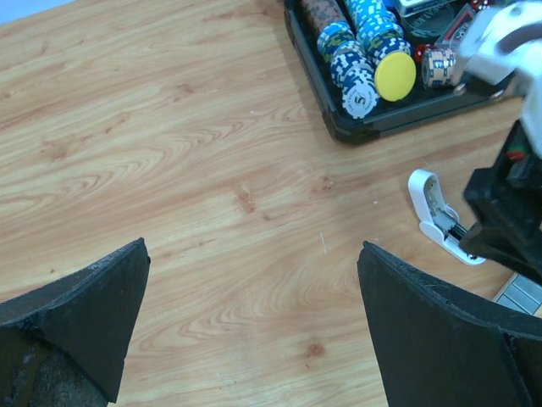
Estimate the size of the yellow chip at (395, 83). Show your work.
Real span ≈ 5.0 cm
Edge pixels: (395, 52), (395, 101)
Apparent span = 101 − 52 = 49 px
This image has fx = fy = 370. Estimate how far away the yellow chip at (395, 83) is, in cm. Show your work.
Distance = focal length × real span ÷ apparent span = 370 × 5.0 ÷ 49 = 37.8 cm
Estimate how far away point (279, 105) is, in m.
0.45
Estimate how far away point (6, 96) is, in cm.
51.6
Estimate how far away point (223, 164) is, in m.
0.43
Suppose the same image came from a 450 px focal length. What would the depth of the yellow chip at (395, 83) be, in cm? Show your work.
Distance = focal length × real span ÷ apparent span = 450 × 5.0 ÷ 49 = 45.9 cm
